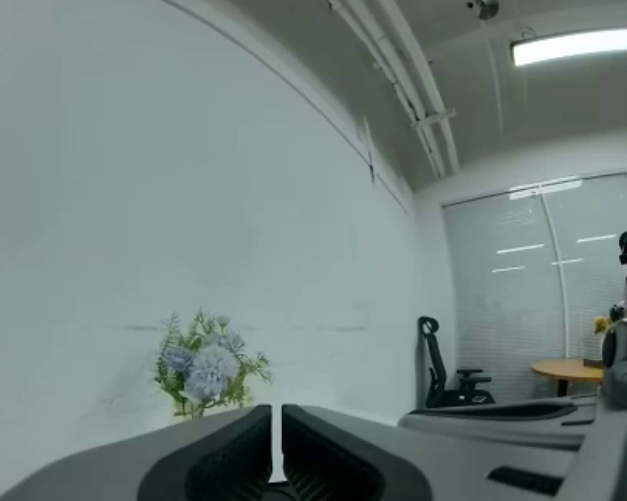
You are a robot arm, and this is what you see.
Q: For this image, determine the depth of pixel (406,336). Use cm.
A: 152.3cm
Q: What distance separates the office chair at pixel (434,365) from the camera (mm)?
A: 1723mm
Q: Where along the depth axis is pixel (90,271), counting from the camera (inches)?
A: 11.1in
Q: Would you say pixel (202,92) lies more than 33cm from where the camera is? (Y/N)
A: Y
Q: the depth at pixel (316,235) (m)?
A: 0.847m
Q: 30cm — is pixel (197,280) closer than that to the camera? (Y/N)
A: N
